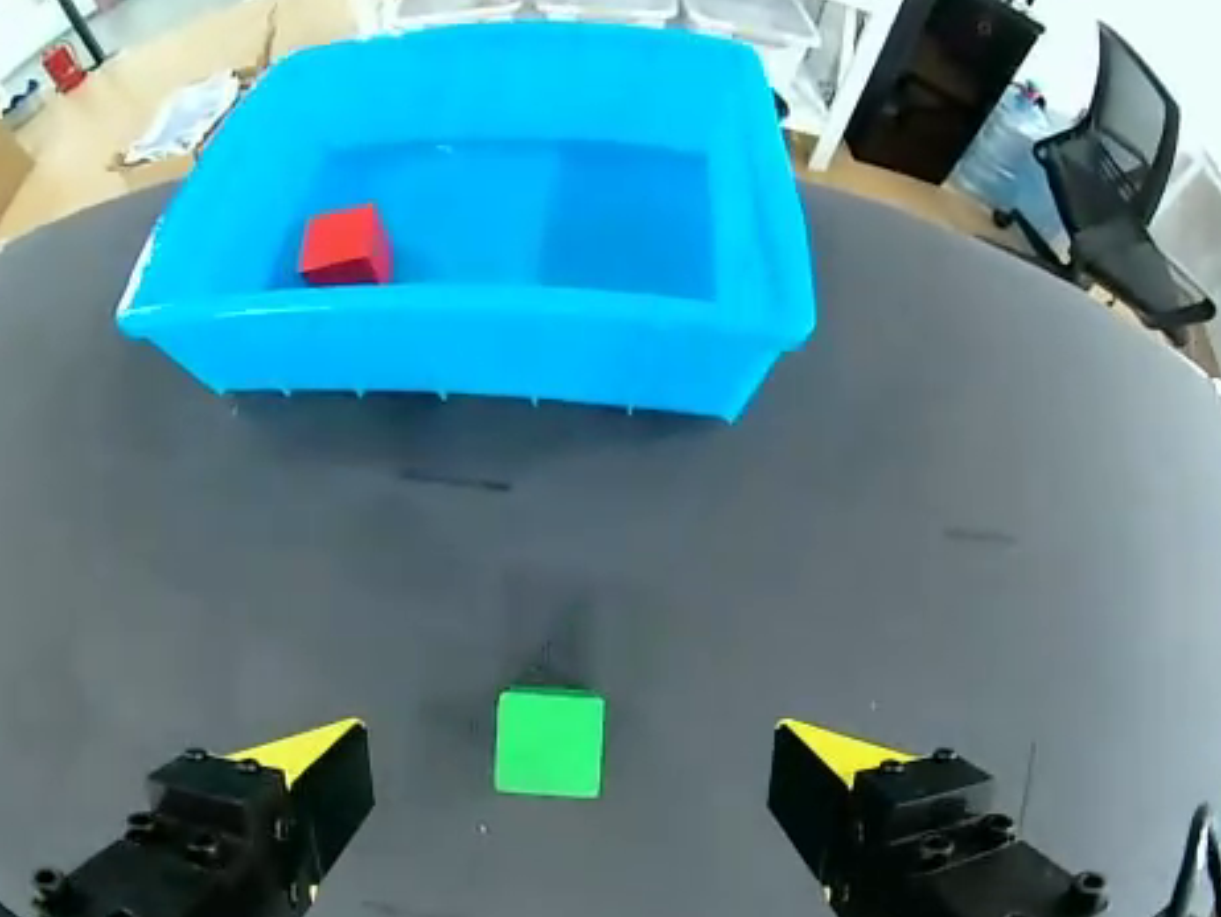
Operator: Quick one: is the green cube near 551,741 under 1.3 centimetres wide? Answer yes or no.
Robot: no
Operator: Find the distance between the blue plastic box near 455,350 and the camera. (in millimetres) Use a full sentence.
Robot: The blue plastic box near 455,350 is at a depth of 160 millimetres.
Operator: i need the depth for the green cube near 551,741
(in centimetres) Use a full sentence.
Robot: The estimated depth of the green cube near 551,741 from the camera is 14.6 centimetres.
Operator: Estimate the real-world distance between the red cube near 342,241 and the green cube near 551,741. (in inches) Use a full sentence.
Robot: From the red cube near 342,241 to the green cube near 551,741 it is 7.5 inches.
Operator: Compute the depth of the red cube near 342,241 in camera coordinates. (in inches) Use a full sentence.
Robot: The red cube near 342,241 sits 7.0 inches from the camera.
